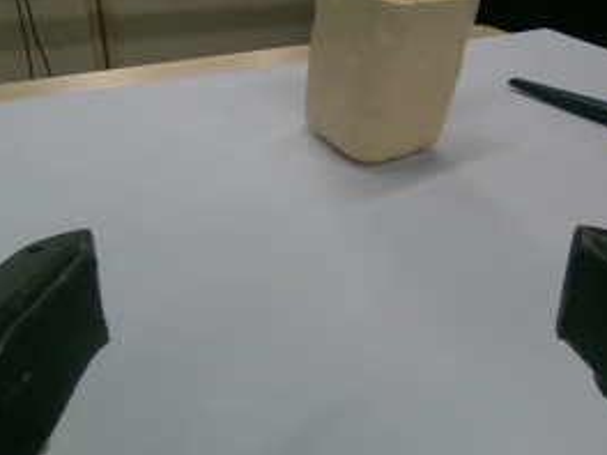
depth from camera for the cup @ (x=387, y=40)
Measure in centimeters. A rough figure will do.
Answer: ~28 centimeters
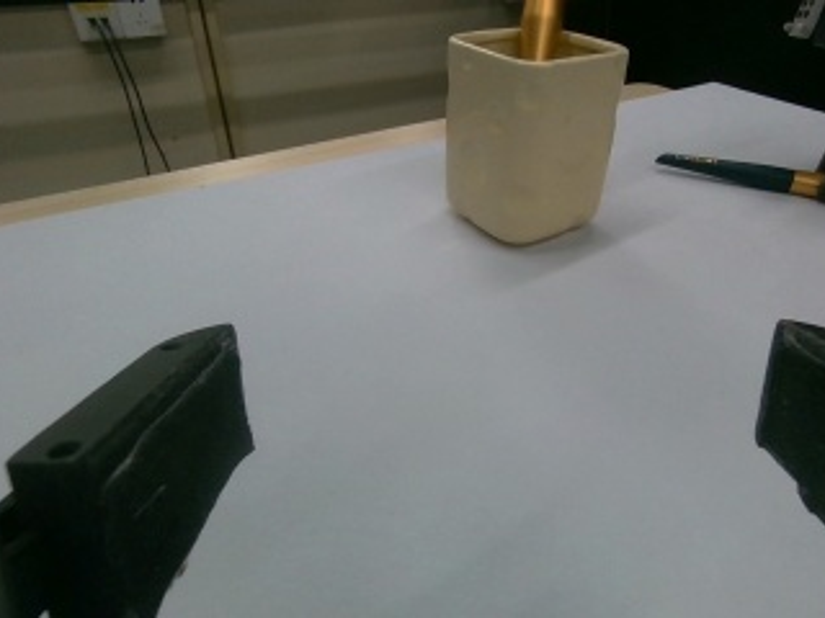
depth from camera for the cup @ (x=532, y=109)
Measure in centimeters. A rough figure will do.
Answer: ~29 centimeters
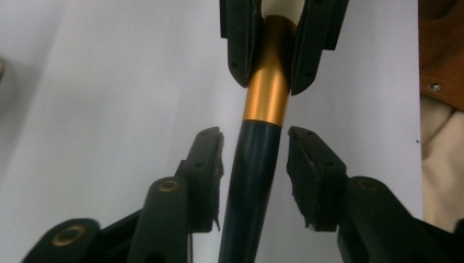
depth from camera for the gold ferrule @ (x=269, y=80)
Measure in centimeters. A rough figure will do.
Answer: ~9 centimeters
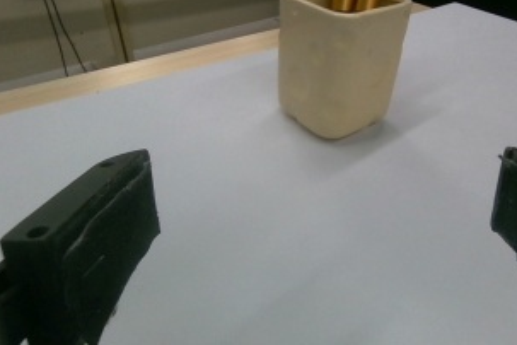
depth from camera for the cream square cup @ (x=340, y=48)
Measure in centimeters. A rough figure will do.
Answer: ~26 centimeters
